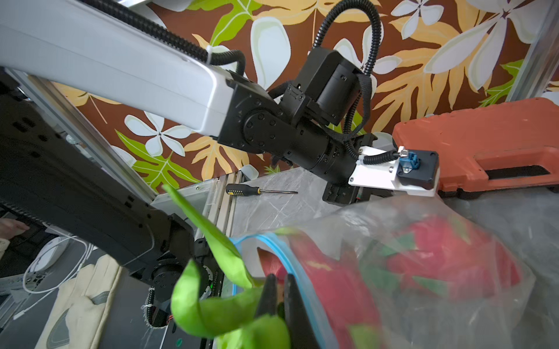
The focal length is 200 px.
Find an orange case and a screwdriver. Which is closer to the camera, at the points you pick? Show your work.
Orange case: at (507, 135), depth ≈ 34.3 cm
Screwdriver: at (235, 189), depth ≈ 50.6 cm
Comparison: 34.3 < 50.6
Closer: orange case
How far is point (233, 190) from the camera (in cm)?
50.8
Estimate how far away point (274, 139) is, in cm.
21.6
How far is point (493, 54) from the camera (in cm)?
42.6
